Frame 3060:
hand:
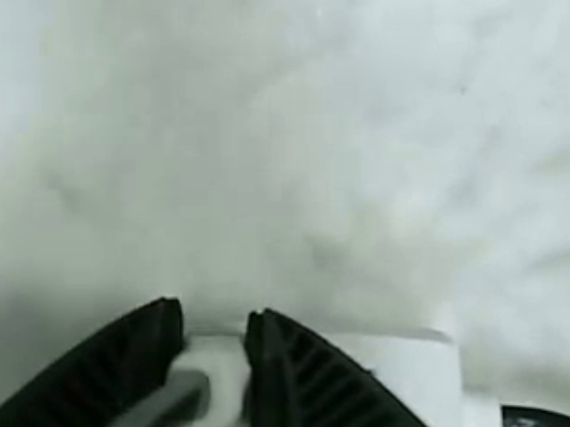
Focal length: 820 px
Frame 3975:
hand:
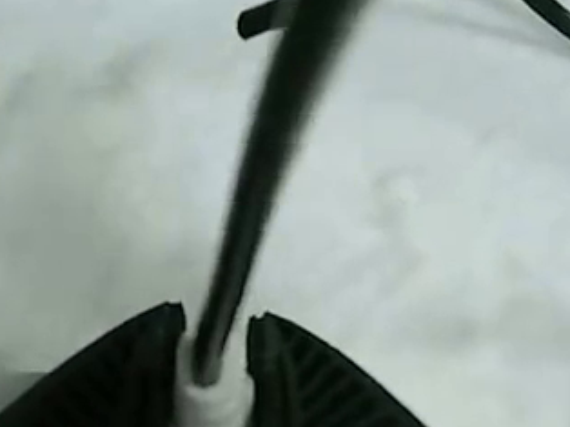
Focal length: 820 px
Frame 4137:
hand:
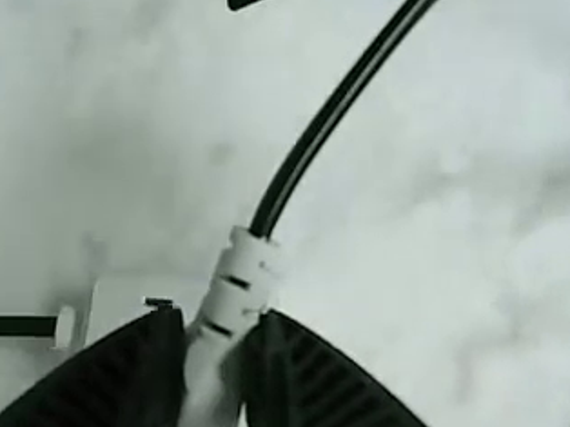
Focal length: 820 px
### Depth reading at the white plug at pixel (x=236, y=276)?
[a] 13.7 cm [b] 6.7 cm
a

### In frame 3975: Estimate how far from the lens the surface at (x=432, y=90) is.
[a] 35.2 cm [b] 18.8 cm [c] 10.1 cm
b

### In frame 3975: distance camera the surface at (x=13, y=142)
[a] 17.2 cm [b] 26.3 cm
a

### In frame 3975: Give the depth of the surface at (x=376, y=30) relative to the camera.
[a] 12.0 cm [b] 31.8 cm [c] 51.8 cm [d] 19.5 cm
d

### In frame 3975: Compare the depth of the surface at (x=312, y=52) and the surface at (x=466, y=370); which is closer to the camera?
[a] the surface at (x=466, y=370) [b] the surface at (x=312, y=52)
b

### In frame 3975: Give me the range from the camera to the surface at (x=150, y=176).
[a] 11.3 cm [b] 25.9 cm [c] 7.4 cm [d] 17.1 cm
d

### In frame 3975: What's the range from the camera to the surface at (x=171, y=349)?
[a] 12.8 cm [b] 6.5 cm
a

